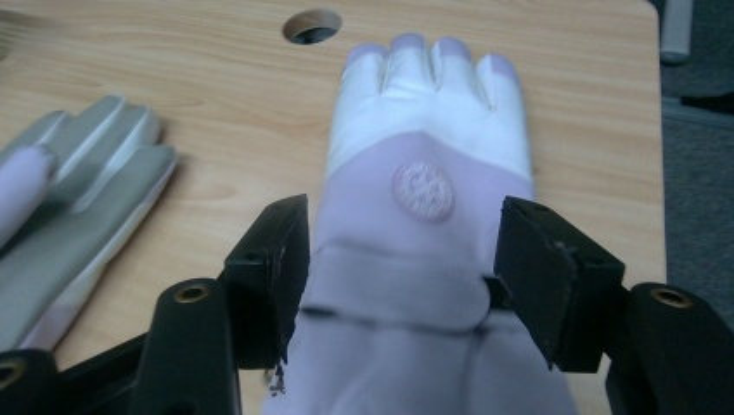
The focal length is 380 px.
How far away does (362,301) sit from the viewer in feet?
0.482

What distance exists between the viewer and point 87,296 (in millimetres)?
190

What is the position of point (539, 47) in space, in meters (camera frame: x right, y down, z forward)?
(0.123, -0.113, 0.266)

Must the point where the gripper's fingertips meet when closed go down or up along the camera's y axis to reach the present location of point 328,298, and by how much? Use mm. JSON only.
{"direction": "down", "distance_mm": 30}

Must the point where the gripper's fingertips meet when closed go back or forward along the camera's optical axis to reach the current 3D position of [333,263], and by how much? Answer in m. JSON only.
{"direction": "forward", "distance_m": 0.044}

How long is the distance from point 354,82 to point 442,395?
0.170 meters

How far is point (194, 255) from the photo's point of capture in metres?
0.205

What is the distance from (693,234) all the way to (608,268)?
3.237 feet

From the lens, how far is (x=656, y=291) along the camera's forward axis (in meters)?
0.065

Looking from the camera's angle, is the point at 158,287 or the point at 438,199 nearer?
the point at 438,199

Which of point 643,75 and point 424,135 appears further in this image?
point 643,75

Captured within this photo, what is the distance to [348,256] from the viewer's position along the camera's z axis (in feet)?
0.515

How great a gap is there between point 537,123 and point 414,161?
4.02 inches

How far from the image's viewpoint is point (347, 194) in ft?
0.569

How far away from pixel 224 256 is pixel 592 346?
0.178 metres

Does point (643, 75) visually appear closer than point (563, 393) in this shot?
No

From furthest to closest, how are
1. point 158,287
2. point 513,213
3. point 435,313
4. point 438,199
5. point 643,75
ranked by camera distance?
point 643,75 > point 158,287 > point 438,199 > point 435,313 > point 513,213

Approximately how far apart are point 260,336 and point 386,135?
0.131 m

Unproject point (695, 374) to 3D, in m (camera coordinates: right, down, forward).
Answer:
(0.043, 0.022, 0.049)

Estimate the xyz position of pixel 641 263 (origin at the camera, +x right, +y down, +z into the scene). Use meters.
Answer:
(0.130, 0.027, 0.176)

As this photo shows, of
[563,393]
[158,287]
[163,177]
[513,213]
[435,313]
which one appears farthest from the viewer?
[163,177]

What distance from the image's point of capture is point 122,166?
218mm

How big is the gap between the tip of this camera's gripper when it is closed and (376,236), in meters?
0.048

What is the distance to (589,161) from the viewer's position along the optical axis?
0.210 m

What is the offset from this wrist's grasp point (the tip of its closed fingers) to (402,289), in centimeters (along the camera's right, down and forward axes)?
(0.5, 2.6, 3.5)

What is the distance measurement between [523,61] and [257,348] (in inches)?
10.28

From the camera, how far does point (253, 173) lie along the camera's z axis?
0.231 meters
